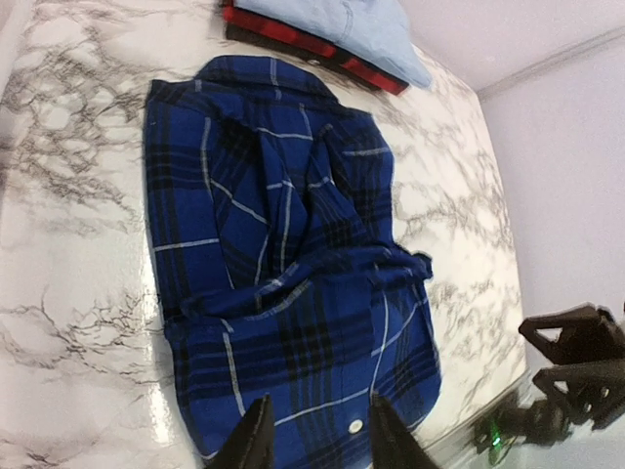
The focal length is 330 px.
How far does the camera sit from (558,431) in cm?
37.8

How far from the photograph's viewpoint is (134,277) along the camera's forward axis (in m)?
0.218

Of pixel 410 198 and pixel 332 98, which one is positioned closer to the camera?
pixel 332 98

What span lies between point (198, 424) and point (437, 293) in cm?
35.0

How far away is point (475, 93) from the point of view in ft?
2.405

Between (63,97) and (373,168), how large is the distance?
309 mm

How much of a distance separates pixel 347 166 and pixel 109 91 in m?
0.242

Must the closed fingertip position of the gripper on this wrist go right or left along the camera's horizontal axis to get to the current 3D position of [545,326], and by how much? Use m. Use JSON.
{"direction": "right", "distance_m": 0.188}

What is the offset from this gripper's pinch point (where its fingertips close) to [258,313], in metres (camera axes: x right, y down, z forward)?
(-0.044, -0.002, 0.134)

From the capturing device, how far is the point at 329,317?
250 mm

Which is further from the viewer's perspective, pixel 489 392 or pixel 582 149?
pixel 582 149

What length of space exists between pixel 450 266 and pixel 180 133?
0.405m

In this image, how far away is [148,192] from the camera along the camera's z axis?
0.223m

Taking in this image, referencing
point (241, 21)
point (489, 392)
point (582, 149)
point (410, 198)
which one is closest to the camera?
point (241, 21)

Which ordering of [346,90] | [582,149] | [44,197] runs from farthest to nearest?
[582,149], [346,90], [44,197]

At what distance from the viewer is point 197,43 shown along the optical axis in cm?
28.5

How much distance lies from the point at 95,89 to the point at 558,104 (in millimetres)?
899

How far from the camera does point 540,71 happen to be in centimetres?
63.3

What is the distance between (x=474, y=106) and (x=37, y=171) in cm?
83.2

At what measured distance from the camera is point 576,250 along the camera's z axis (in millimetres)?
578

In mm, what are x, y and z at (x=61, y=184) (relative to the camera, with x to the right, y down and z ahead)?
(-193, -43, 193)

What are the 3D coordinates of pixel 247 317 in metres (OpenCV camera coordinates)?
(-0.050, 0.053, 0.222)

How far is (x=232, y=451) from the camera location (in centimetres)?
6.1

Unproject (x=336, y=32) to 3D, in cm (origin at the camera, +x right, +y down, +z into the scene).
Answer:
(1.9, -22.4, 30.6)

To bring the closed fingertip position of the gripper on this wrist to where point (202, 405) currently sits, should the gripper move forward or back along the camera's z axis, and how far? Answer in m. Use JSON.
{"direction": "forward", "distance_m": 0.097}

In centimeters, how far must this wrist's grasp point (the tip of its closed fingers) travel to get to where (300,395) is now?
15.2

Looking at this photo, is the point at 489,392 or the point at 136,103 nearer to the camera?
the point at 136,103
